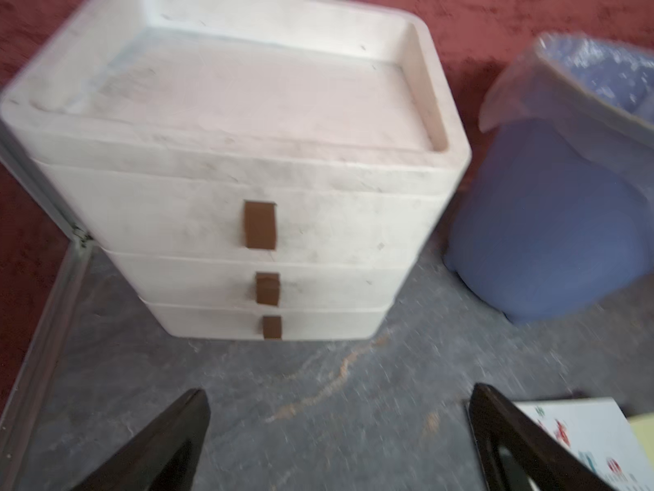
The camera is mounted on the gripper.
Could you estimate how far the surface at (298, 28) is from the camera, in inches? Answer in a sentence. -> I'd estimate 10.7 inches.
Please tell me the depth of the surface at (145, 162) as seen from the camera. In inches, please. Answer in a sentence. -> I'd estimate 6.2 inches.
Estimate how far the surface at (211, 30) lies from the surface at (343, 244) in the physical scene. In inches, please. Tell me briefly. -> About 8.8 inches.
The surface at (211, 30) further away than the surface at (343, 244)? -> yes
Quick sanity check: the surface at (22, 449) more than 6.1 inches out from the camera? -> yes
Next, the distance between the surface at (327, 172) and the surface at (22, 449). In inches, please. Answer in a sentence. -> I'd say 14.2 inches.
